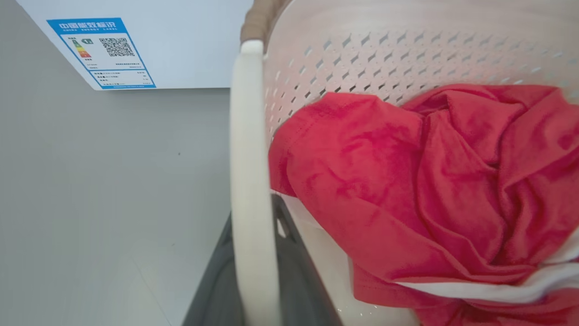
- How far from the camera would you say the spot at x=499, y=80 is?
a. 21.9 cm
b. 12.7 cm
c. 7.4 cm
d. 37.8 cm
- a
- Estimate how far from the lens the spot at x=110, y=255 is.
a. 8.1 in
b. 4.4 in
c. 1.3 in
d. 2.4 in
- a
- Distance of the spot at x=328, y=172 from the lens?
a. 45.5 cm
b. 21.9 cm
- b
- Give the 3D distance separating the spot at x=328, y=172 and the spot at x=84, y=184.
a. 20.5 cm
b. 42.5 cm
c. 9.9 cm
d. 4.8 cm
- a
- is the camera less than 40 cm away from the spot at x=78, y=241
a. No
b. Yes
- b
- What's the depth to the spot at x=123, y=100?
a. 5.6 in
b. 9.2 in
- b
